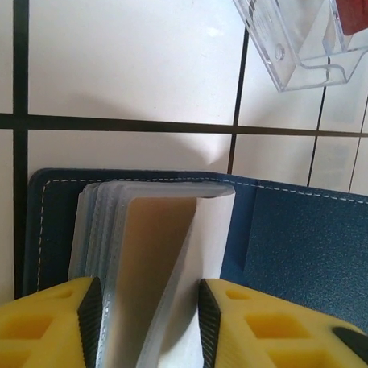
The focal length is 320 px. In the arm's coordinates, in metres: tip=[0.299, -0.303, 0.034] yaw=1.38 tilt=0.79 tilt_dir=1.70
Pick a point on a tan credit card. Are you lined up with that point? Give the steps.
Tan credit card: at (151, 255)
Going straight down, the gripper lands at: (150, 292)
Error right in the image ≈ -0.003 m
Error up in the image ≈ 0.014 m
Image right, in the arm's axes = (cos(yaw), sin(yaw)) = (cos(1.38), sin(1.38)) = (0.190, 0.982)
Image up, in the arm's axes = (-sin(yaw), cos(yaw)) = (-0.982, 0.190)
Move = error right × image right + error up × image up = -0.003 × (0.190, 0.982) + 0.014 × (-0.982, 0.190) = (-0.014, 0.000) m
Goal = tip + move = (0.299, -0.303) + (-0.014, 0.000) = (0.285, -0.303) m
Distance to move = √((-0.014)² + 0.000²) = 0.014 m
Lined up (within 0.02 m)? 0.014 < 0.02, so yes
